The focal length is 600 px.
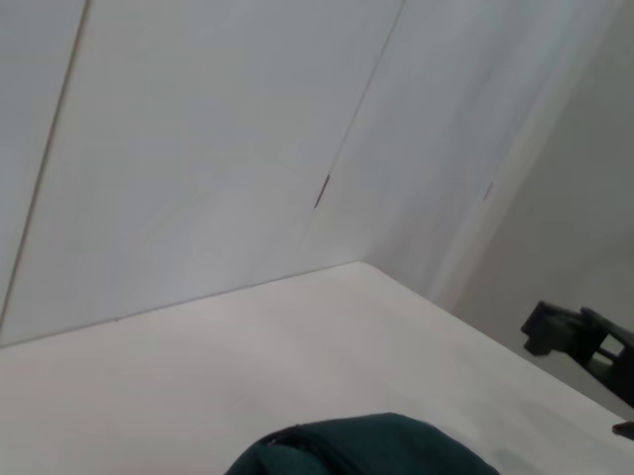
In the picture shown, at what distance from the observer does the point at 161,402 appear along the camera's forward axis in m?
0.46

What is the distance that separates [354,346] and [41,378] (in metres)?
0.34

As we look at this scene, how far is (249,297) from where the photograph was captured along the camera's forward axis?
678 mm

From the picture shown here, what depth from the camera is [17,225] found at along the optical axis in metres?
0.40

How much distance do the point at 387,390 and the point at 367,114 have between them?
315mm

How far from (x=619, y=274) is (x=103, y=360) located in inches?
58.32

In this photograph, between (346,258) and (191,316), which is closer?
(191,316)

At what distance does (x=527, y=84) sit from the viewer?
1.18 metres

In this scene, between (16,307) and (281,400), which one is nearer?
(16,307)

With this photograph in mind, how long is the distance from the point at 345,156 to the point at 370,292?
0.743 ft

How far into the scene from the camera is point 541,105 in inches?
53.53

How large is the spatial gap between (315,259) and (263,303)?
0.502ft

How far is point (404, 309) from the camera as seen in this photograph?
85.0 cm

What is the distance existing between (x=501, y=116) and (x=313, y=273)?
1.823 ft

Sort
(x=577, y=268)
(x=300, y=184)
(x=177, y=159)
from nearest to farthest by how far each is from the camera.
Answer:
(x=177, y=159), (x=300, y=184), (x=577, y=268)

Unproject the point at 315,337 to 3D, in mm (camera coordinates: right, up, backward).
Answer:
(6, -106, -656)

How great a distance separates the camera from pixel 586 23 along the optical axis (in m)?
1.31

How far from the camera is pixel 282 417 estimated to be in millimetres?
501

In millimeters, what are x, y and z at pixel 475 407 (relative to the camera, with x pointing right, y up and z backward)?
(179, -182, -660)

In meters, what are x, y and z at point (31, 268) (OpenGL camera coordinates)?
(-0.196, -0.020, -0.429)

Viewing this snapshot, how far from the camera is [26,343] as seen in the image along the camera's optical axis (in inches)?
18.03

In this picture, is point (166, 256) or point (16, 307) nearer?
point (16, 307)

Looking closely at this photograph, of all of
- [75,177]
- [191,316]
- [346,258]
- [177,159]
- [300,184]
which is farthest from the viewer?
[346,258]
